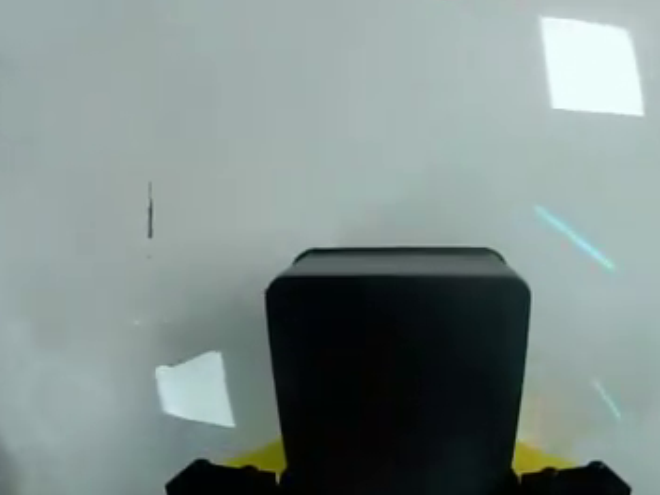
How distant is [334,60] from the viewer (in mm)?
99

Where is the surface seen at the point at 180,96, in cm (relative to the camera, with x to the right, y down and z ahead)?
(-4.7, -4.7, 11.1)

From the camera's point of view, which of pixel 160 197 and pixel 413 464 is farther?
pixel 160 197

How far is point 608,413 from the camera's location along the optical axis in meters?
0.087

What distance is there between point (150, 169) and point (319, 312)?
8.0 cm

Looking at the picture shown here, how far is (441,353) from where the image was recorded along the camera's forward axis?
67mm

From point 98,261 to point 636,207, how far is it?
0.557 ft

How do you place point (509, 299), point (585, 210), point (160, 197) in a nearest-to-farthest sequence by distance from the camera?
point (509, 299) < point (585, 210) < point (160, 197)

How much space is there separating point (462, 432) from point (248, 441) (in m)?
0.076

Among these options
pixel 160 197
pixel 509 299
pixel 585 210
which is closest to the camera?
pixel 509 299

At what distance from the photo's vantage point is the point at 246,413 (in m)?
0.114

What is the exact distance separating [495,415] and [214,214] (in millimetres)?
89

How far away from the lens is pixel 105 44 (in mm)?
118

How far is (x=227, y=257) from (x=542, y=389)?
96mm

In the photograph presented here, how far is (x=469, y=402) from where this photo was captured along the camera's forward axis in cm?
6.7

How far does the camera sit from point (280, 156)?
0.104m

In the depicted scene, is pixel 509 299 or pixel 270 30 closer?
pixel 509 299

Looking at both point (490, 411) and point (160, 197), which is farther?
point (160, 197)

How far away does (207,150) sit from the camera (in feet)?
0.360

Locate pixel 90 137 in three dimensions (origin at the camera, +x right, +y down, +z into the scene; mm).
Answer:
(-88, -41, 121)

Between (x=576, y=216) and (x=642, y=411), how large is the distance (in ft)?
0.215

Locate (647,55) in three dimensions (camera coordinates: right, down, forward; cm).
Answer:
(8.8, -6.0, 7.7)

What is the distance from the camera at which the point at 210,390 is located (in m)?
0.116
